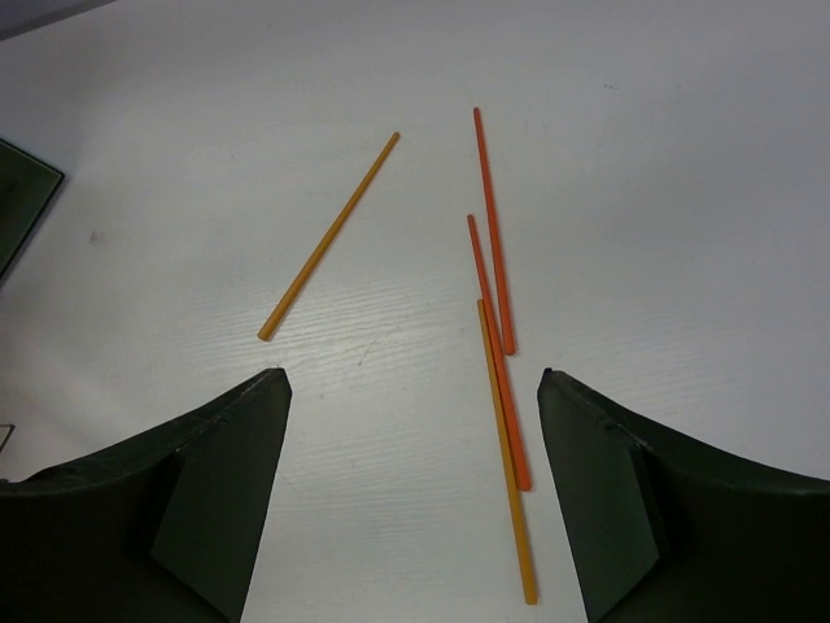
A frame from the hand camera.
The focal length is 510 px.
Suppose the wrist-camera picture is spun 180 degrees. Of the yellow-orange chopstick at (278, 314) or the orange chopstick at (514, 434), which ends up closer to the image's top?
The orange chopstick
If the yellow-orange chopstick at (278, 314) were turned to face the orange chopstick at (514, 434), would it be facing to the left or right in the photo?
Right
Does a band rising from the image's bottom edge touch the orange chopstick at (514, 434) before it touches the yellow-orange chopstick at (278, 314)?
Yes
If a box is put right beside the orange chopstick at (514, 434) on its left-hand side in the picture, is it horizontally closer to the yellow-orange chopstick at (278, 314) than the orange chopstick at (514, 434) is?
Yes
